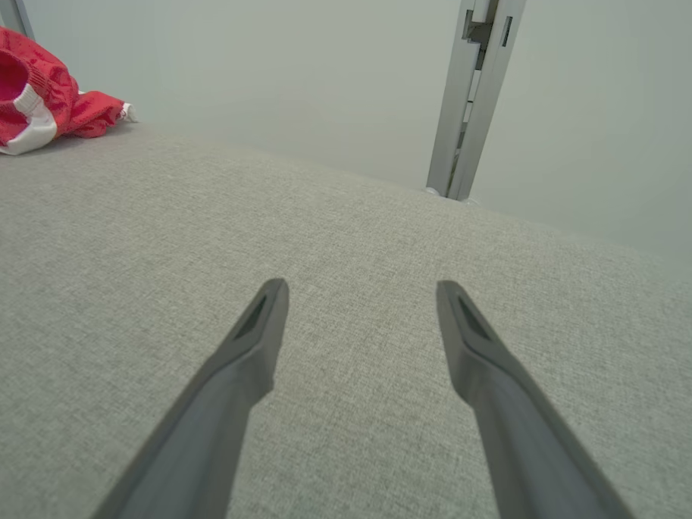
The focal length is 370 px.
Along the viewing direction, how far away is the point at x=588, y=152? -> The depth of the point at x=588, y=152 is 20.3 inches.
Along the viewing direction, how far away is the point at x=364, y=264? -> The depth of the point at x=364, y=264 is 9.2 inches.
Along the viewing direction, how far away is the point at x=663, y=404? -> The depth of the point at x=663, y=404 is 6.5 inches.
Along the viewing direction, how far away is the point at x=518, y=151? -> The depth of the point at x=518, y=151 is 21.9 inches.
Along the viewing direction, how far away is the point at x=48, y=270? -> The depth of the point at x=48, y=270 is 8.5 inches.
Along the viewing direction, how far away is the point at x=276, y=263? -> The depth of the point at x=276, y=263 is 9.1 inches.
